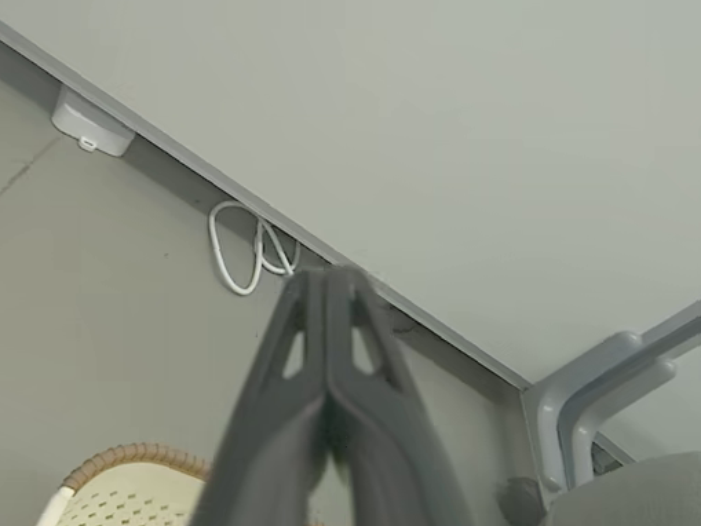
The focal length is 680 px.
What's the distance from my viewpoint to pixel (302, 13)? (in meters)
0.675 m
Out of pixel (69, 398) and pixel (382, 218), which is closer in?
Pixel (69, 398)
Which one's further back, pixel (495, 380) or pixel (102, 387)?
Pixel (495, 380)
